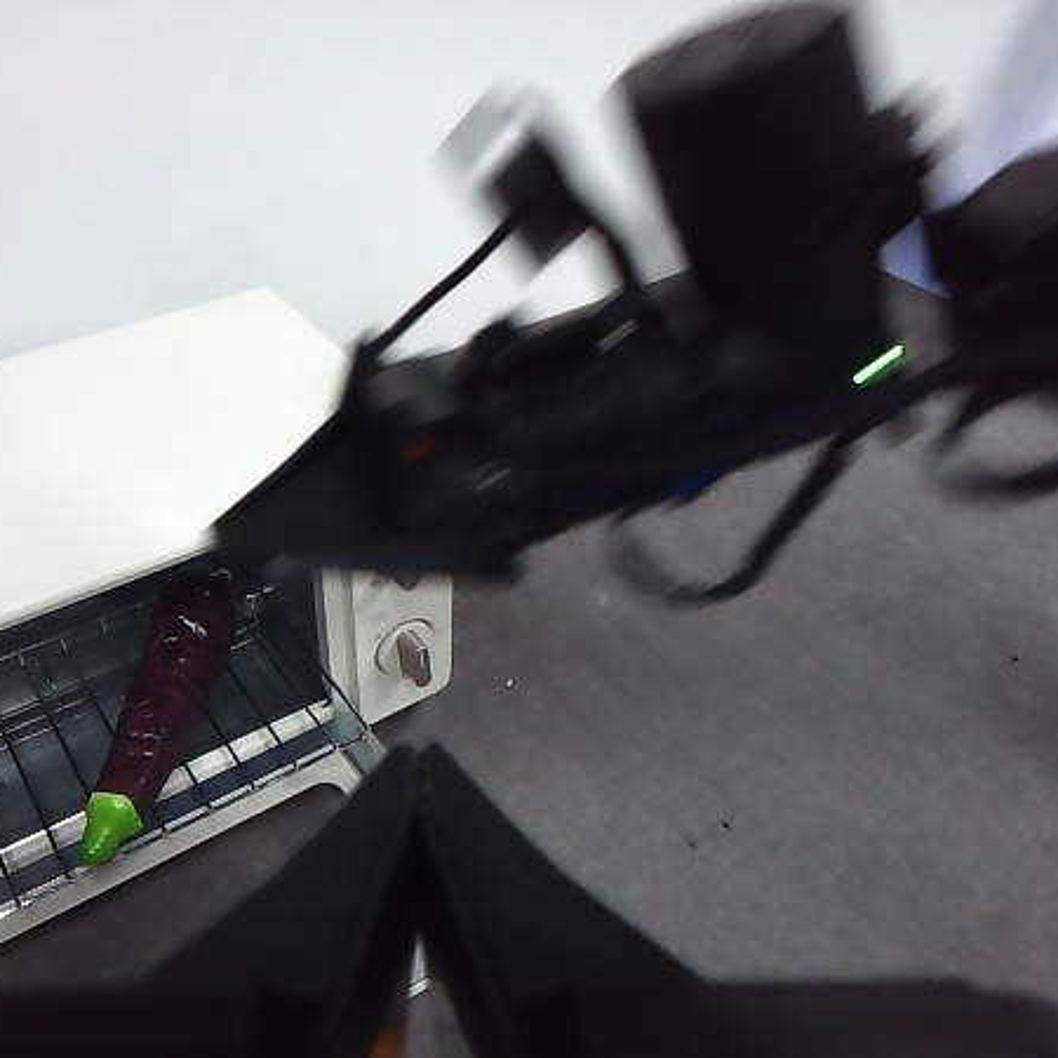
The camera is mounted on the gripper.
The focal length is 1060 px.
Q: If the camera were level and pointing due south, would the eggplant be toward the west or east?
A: east
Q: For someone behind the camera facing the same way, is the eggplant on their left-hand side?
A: yes
